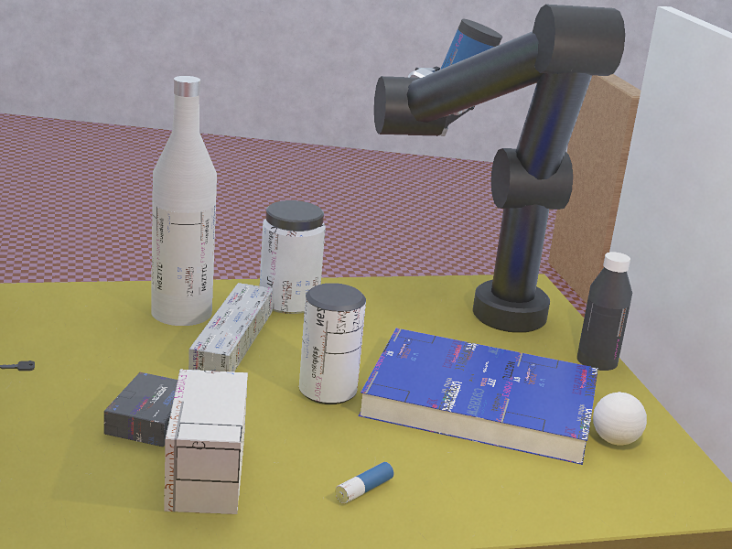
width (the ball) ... 0.05 metres
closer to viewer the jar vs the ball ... the ball
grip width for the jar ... 0.08 metres
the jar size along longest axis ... 0.15 metres
